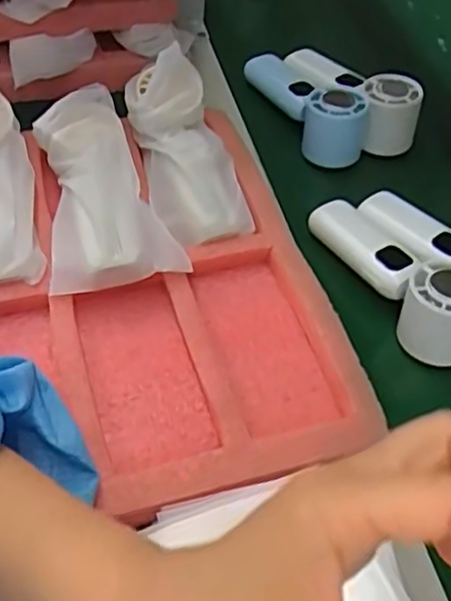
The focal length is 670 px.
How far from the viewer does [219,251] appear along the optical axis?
0.496m

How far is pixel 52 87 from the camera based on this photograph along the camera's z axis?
0.607 m

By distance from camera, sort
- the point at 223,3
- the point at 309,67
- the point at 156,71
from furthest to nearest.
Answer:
the point at 223,3
the point at 309,67
the point at 156,71

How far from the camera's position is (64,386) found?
1.417 feet

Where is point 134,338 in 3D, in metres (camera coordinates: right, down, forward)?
(-0.063, 0.026, 0.462)

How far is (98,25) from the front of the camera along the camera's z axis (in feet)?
1.956

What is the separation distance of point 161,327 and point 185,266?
0.045 meters

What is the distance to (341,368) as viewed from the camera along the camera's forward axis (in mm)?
472

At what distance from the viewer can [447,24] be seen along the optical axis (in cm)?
90.5

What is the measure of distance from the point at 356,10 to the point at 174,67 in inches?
26.91

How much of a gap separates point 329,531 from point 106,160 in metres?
0.344

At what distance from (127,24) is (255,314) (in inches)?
12.34

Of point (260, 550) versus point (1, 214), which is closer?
point (260, 550)

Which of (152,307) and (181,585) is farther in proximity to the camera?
(152,307)

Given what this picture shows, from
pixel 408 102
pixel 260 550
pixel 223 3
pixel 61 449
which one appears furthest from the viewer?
pixel 223 3

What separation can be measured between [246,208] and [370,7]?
729 mm

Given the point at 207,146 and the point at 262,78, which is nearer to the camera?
the point at 207,146

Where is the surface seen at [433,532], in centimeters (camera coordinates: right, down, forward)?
(6.0, 6.6, 20.4)

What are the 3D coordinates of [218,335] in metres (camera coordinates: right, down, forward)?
(-0.005, 0.024, 0.486)

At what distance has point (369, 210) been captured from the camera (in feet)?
1.791

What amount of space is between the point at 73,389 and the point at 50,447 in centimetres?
7.2

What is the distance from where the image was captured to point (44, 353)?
450 millimetres

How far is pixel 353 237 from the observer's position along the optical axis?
52.6 cm
